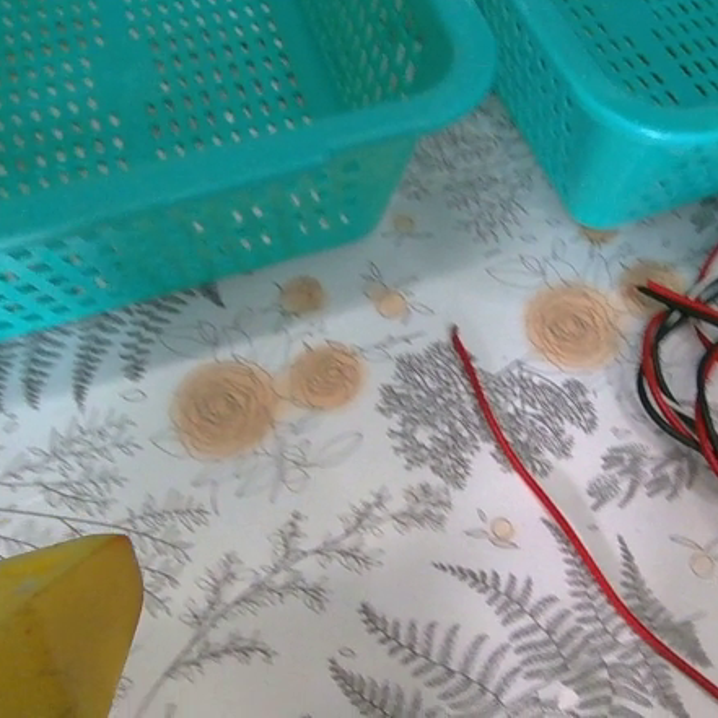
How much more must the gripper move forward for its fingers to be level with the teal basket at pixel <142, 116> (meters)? 0.258 m
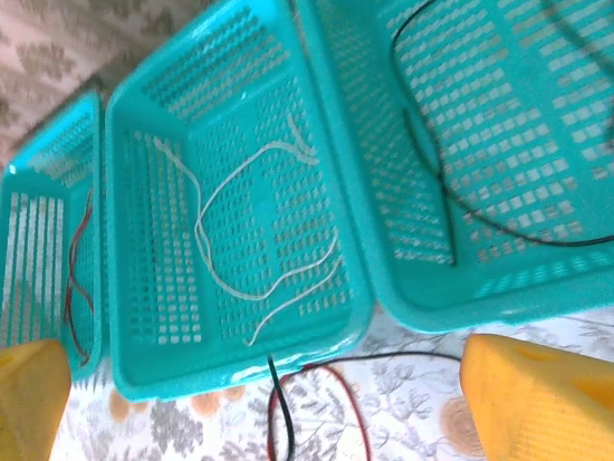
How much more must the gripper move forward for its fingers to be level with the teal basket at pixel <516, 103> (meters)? 0.269 m
